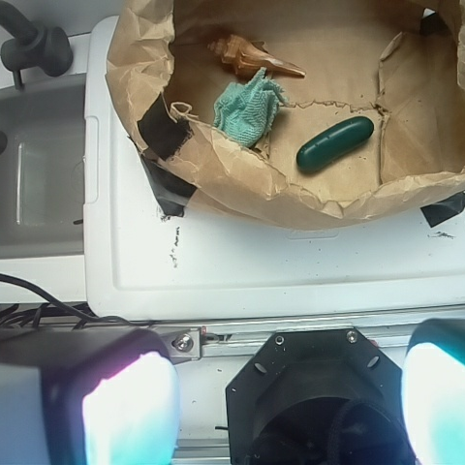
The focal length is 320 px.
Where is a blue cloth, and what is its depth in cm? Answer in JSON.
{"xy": [248, 108], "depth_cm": 26.2}
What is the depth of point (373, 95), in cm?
28.6
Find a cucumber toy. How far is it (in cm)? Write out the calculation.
Position in the image: (335, 144)
Opposite edges: (297, 165), (371, 121)
Apparent size = √((371 − 297)² + (165 − 121)²) = 86 px
Real size ≈ 7.3 cm
Distance = focal length × real size ÷ apparent size = 320 × 7.3 ÷ 86 = 27.2 cm
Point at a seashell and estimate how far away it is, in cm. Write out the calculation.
Position in the image: (248, 58)
Opposite edges: (209, 43), (290, 77)
Apparent size = √((290 − 209)² + (77 − 43)²) = 88 px
Real size ≈ 7.7 cm
Distance = focal length × real size ÷ apparent size = 320 × 7.7 ÷ 88 = 28.0 cm
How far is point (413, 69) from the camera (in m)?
0.278
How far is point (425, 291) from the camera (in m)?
0.275
